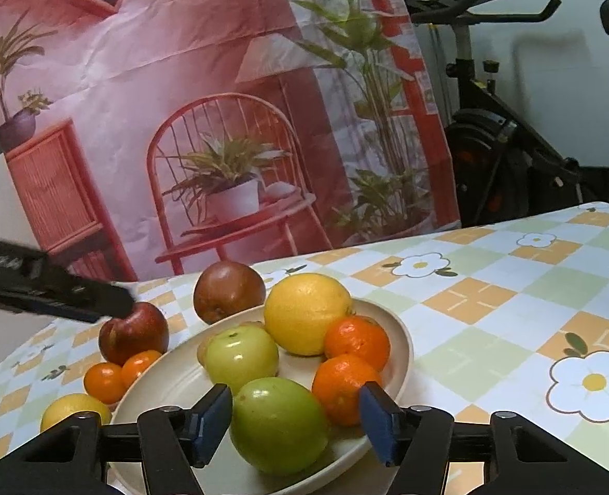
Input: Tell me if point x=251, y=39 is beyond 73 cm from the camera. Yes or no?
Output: yes
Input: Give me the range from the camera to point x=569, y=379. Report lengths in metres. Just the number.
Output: 0.160
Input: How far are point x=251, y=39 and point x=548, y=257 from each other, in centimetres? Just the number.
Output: 92.3
